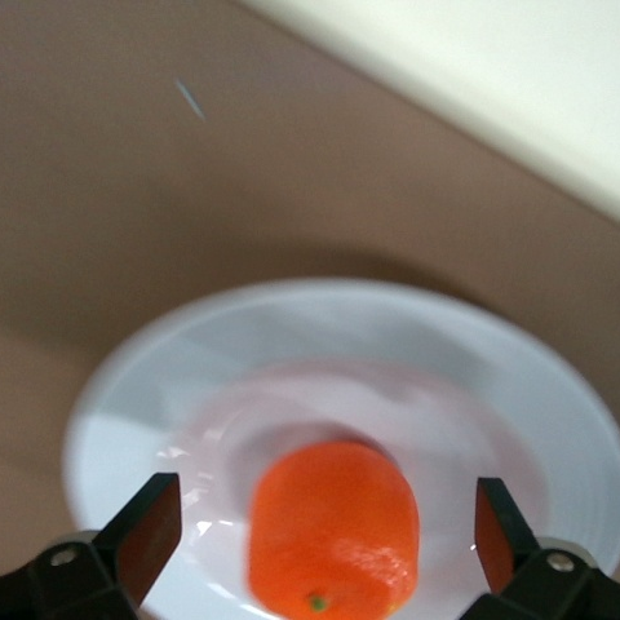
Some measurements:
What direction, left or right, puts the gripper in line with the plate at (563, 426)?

Right.

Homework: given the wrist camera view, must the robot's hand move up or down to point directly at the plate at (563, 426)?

Up.

